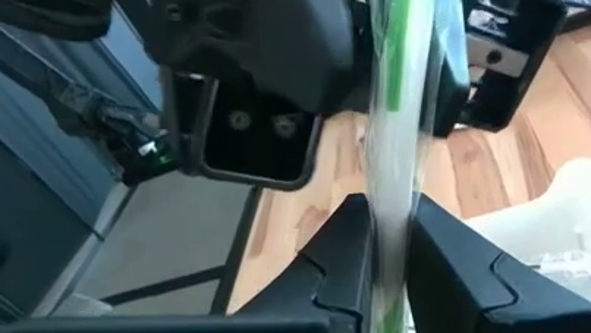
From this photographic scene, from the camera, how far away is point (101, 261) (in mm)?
2521

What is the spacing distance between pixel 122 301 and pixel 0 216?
624 millimetres

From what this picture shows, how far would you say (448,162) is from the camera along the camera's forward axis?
0.474 meters

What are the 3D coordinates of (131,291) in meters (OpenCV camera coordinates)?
(-0.699, 0.533, 2.191)

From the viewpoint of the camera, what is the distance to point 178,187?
9.107 feet

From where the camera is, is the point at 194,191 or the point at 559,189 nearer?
the point at 559,189

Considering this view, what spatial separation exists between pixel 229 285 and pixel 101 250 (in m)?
2.336

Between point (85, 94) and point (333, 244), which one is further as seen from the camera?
point (85, 94)

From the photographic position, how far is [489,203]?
1.331 ft

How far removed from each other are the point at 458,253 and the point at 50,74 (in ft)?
2.367

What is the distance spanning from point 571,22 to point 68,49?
9.218ft

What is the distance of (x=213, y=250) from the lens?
213.5cm

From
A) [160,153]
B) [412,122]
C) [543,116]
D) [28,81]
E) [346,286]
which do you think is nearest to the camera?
[346,286]

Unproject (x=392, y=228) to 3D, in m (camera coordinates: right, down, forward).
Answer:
(0.019, 0.012, 0.093)

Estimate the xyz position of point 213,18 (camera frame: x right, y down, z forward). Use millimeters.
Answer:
(-21, -39, 126)

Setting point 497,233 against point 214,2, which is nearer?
point 214,2

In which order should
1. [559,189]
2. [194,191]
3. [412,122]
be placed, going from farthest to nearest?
[194,191] > [559,189] > [412,122]

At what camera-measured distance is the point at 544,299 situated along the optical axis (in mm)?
59

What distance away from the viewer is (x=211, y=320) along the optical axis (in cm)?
3.8

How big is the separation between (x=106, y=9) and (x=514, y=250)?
10.90 inches

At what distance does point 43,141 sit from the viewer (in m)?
2.490

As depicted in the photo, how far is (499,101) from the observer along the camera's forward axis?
0.180 metres

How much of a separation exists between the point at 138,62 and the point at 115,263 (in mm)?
1555
